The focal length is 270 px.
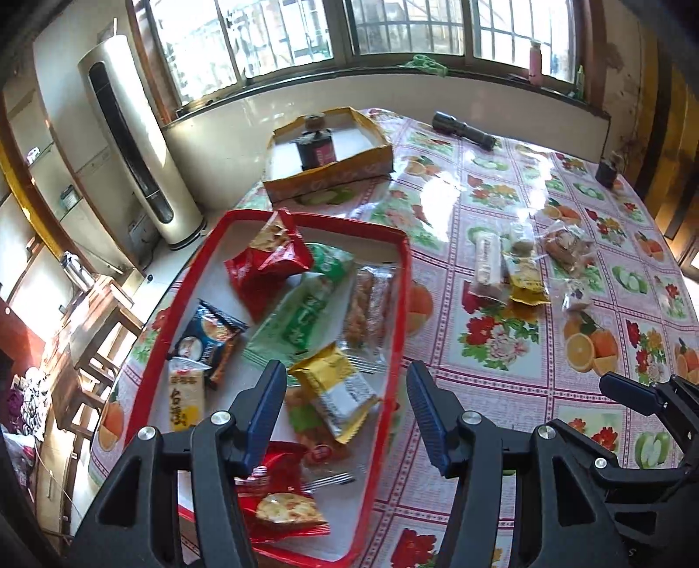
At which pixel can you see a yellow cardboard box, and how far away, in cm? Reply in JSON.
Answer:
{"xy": [332, 171], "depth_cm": 31.9}

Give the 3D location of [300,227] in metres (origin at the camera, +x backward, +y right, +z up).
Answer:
(-0.268, -0.047, 0.070)

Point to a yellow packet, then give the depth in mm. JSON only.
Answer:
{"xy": [337, 389], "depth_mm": 173}

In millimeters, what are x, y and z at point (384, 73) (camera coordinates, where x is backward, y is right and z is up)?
(-882, 166, 981)

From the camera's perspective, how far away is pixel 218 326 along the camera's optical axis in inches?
8.31

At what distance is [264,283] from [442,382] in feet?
0.569

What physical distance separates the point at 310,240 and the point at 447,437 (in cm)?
22.7

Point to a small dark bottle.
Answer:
(607, 171)

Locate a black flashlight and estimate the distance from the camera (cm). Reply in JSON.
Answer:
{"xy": [463, 129], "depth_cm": 47.0}

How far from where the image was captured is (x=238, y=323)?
0.217m

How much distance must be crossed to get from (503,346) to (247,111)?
1611 mm

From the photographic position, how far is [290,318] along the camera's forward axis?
0.212 metres

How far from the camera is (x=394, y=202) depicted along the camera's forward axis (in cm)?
32.0

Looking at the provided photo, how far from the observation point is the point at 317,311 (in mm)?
220

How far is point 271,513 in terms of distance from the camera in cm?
12.4

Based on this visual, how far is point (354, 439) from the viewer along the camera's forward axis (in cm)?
17.5

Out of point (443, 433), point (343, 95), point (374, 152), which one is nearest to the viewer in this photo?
point (443, 433)

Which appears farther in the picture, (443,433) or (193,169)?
(193,169)

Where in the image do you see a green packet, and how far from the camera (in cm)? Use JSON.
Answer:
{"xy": [297, 323], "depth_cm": 21.2}

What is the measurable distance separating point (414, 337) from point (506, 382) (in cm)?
9.5

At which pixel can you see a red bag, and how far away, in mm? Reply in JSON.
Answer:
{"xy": [267, 262], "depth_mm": 212}

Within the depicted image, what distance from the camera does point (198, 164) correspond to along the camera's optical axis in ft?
5.013

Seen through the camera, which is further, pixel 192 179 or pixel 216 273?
pixel 192 179
